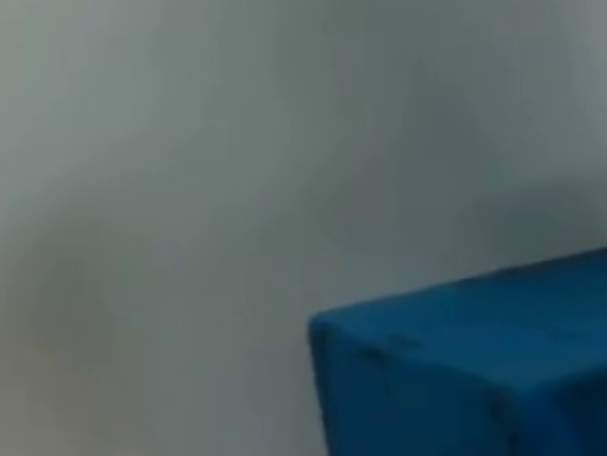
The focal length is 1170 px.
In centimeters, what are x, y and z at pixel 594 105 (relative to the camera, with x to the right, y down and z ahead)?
(4.0, -1.7, 16.4)

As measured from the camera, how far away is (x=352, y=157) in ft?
0.49

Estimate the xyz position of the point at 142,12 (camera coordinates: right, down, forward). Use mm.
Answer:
(-19, -25, 139)

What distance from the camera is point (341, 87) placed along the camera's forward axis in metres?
0.15

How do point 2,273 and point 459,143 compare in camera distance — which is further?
point 459,143

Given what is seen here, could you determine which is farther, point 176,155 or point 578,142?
point 578,142

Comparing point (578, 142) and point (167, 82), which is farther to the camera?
point (578, 142)

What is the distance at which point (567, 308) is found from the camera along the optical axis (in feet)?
0.43

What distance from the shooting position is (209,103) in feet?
0.47

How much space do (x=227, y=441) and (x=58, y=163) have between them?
0.131ft

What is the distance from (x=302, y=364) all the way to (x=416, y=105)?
0.04 metres

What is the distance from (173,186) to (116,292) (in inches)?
0.57

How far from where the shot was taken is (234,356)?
145 millimetres

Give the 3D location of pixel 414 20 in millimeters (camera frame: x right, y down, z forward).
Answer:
(14, -27, 153)

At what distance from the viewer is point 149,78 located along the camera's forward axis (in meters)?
0.14

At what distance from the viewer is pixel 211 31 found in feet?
0.47

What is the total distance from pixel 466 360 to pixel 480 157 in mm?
51

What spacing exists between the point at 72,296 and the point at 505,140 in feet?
0.20

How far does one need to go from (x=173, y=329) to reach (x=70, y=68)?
0.03 m

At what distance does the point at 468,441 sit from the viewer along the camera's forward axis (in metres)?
0.11

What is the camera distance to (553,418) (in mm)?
101
